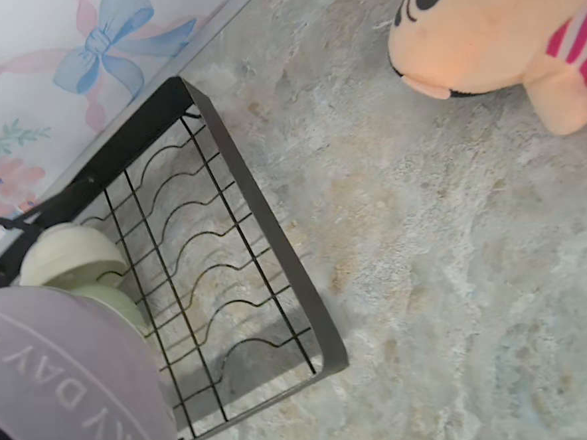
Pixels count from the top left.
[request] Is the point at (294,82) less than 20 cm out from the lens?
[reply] No.
